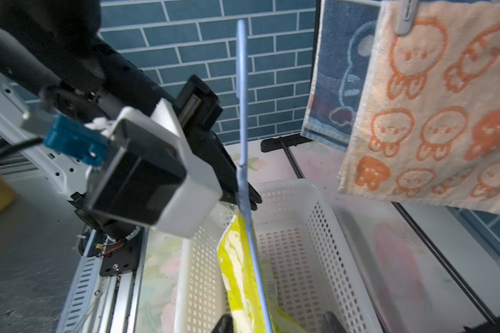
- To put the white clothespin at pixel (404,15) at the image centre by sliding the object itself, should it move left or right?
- left
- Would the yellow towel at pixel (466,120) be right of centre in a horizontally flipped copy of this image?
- no
